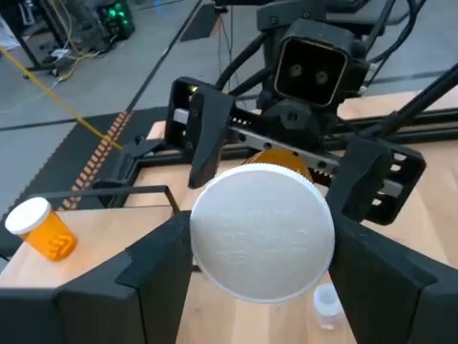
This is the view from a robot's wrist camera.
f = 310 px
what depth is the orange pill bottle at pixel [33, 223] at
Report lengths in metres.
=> Depth: 0.314m.
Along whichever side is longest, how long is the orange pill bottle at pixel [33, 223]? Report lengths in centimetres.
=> 7.5cm.
